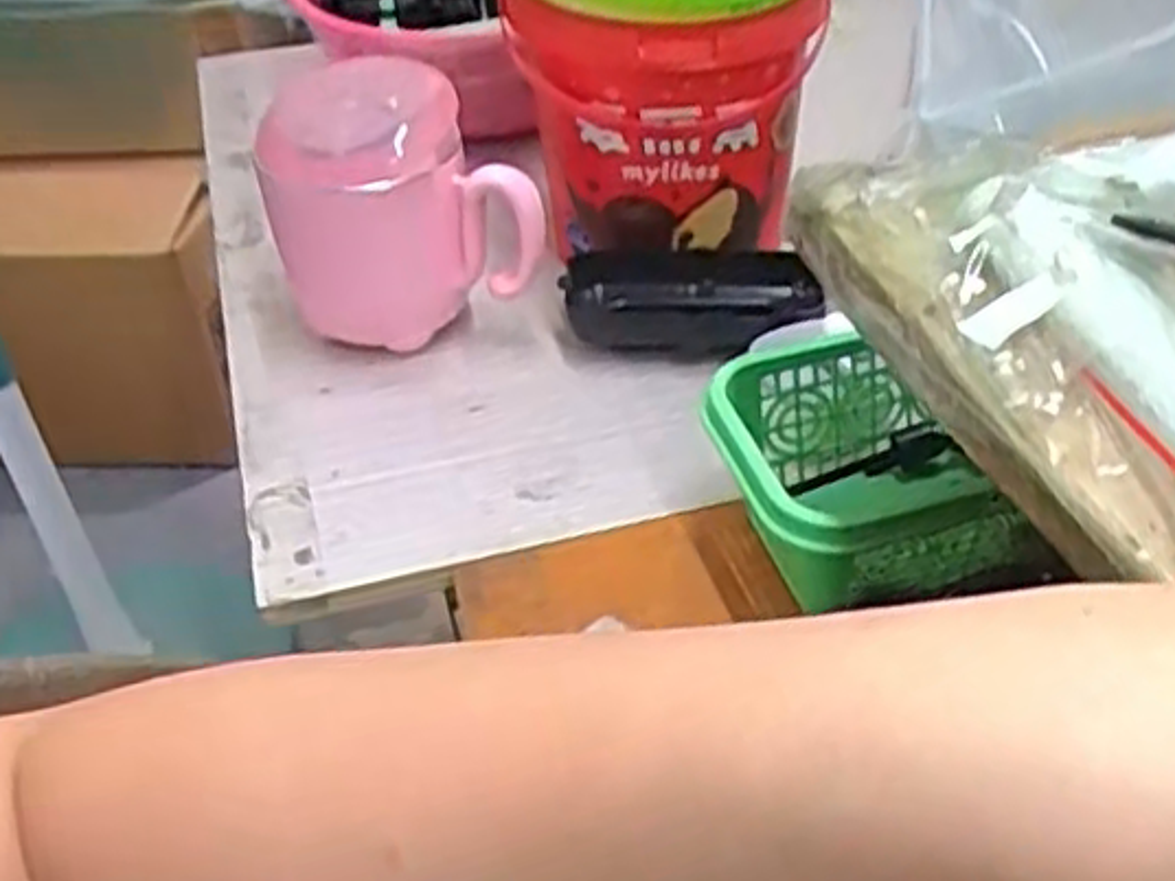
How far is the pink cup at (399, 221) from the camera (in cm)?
52.0
